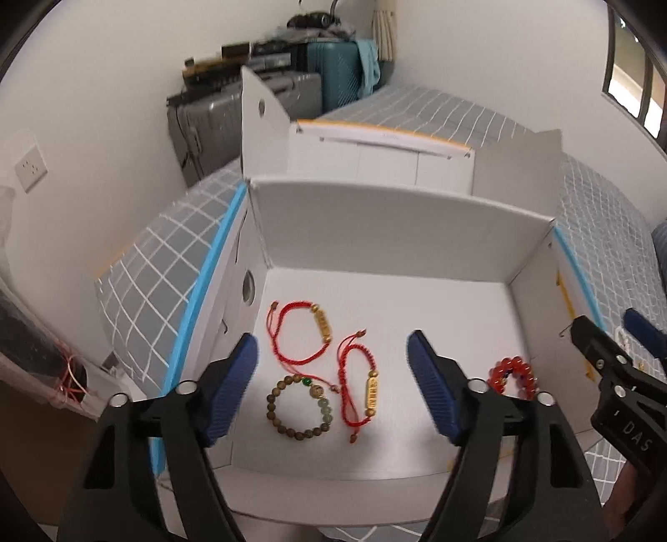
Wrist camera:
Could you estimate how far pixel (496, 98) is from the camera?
I'd say 73.9 centimetres.
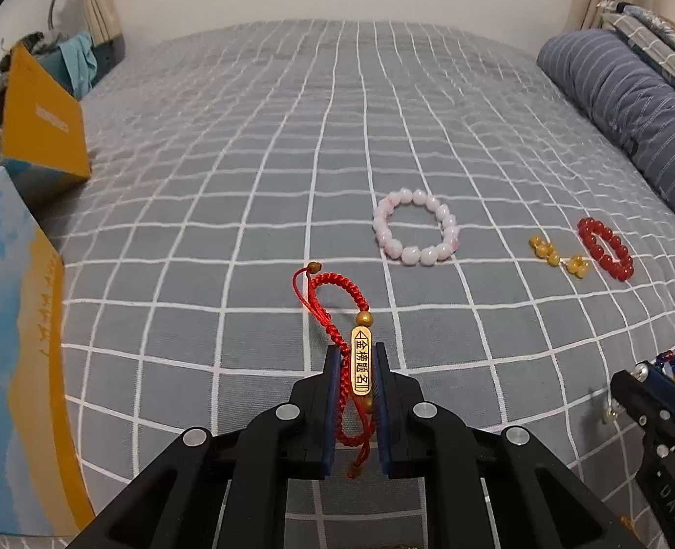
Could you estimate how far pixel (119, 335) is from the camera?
I'd say 15.2 centimetres.
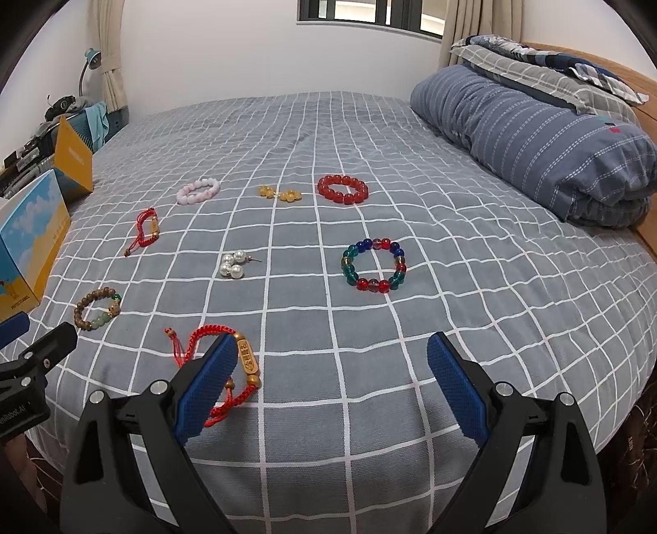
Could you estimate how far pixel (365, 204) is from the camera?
I'd say 31.0 centimetres.
